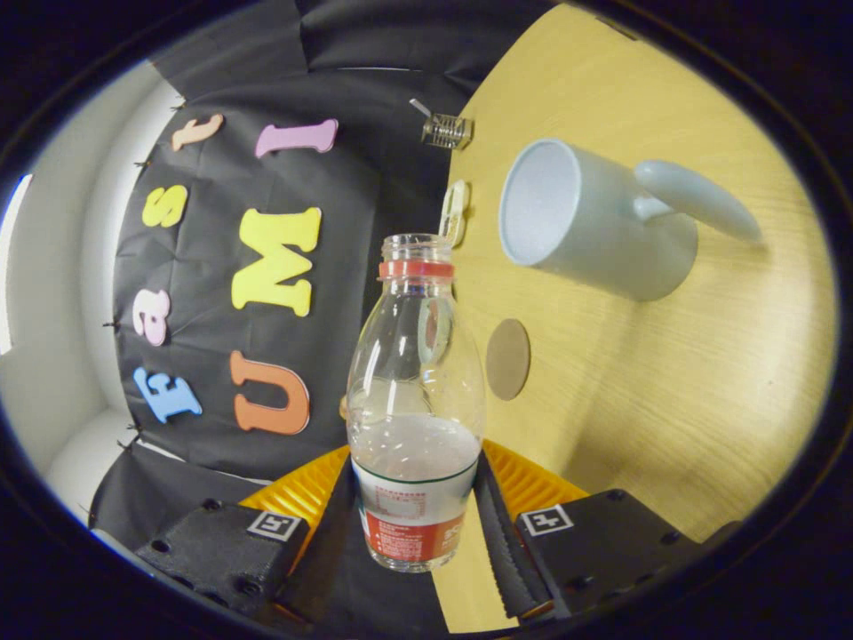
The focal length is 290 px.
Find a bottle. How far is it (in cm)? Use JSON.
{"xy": [415, 385], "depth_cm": 10.0}
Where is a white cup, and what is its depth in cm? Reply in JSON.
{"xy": [597, 225], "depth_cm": 9.5}
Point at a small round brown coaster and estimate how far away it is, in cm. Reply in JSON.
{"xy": [510, 354], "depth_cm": 29.5}
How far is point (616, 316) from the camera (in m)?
0.153
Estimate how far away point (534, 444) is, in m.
0.217
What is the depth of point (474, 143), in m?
0.460
